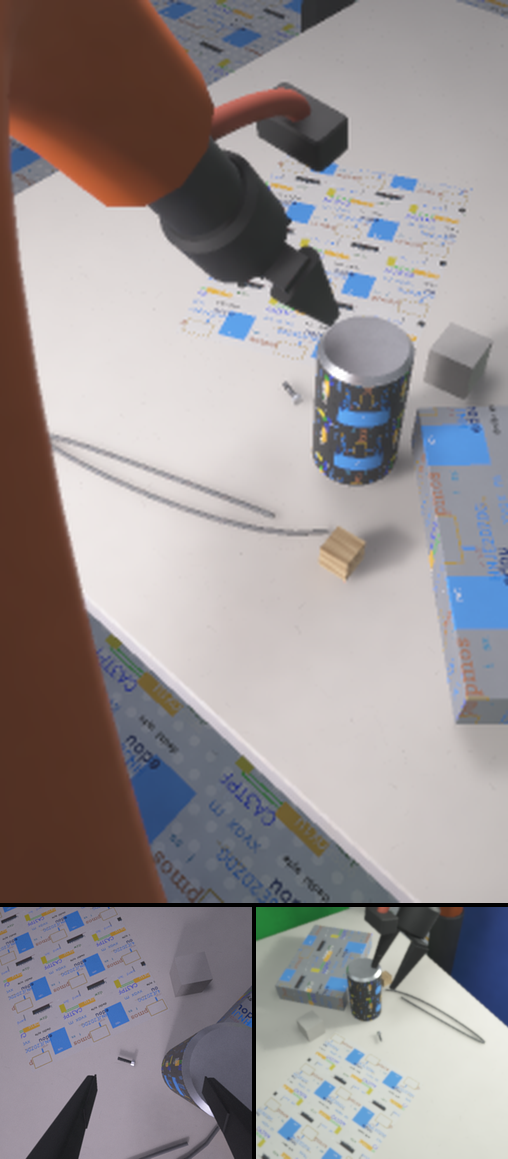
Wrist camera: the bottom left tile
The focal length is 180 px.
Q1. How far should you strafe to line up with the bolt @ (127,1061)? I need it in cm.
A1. Left 1.6 centimeters.

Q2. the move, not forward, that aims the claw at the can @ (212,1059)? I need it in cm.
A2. Right 4.2 centimeters, up 0.5 centimeters.

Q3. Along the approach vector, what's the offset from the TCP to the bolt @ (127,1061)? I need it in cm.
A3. 12.0 centimeters.

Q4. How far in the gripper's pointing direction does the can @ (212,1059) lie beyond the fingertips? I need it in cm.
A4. 2.0 centimeters.

